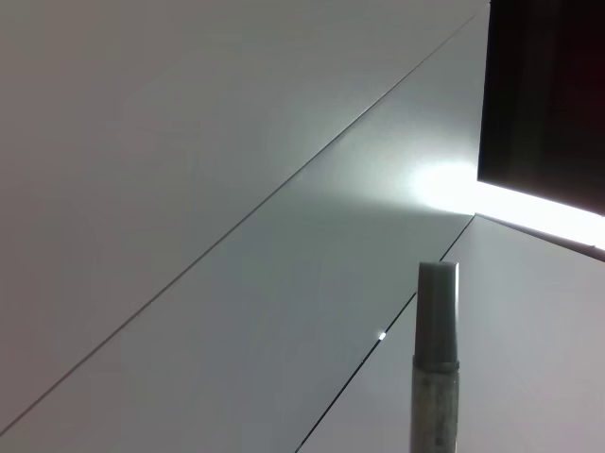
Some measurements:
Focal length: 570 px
**What's the difference between how far point <308, 435> is and how far point <59, 136> is from the camera?
a: 46.4 cm
b: 91.4 cm**
a

**depth from camera for point <531, 427>
a: 51.8 cm
b: 80.3 cm**
b

**Work out how far point <356, 207> is from point <489, 209>.
a: 104.7 cm
b: 301.8 cm
c: 512.3 cm
d: 177.8 cm**
b

**How far is point <234, 140> from where the picture was taken?
a: 27.6 cm
b: 49.2 cm**
b

**Is point <468, 306> nearer to the point the photo was taken from than point <356, 207>?
a: No
b: Yes**
a

**How far into the scene is point <489, 209>, counting from the camera?
a: 743.4 cm
b: 3294.1 cm
c: 353.1 cm
d: 1564.9 cm**
c

**Now find how far point <59, 136> is from point <468, 306>.
a: 78.5 cm
b: 55.8 cm
c: 110.5 cm
d: 155.4 cm**
a

